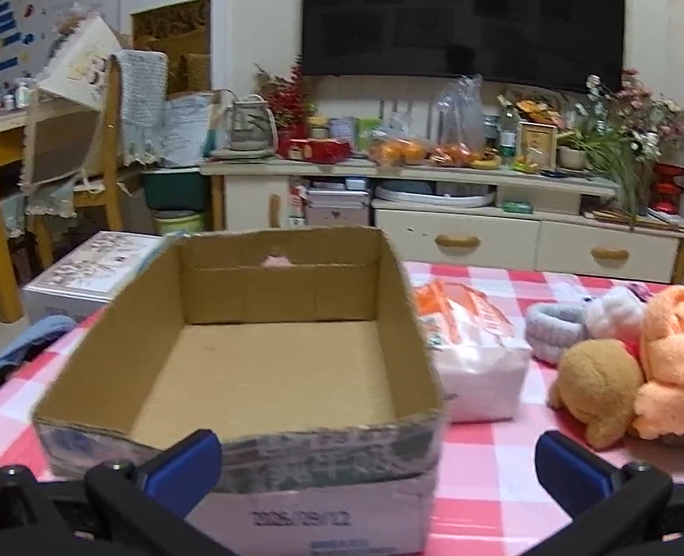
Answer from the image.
Prompt: Am I right that the empty cardboard box located at column 278, row 358 is closer to the camera than the tissue pack located at column 474, row 358, or not? (Y/N)
Response: N

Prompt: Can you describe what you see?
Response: I see an open, empty cardboard box on a table beside a white and orange package and some soft plush items, with a cluttered cabinet and a television behind them.

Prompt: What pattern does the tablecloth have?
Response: It has a pink and white checked pattern.

Prompt: Compute the depth of the brown plush located at column 598, row 387 in camera coordinates.
Response: Roughly 12.2 in

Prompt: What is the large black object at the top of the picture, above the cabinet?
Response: A flat-screen TV

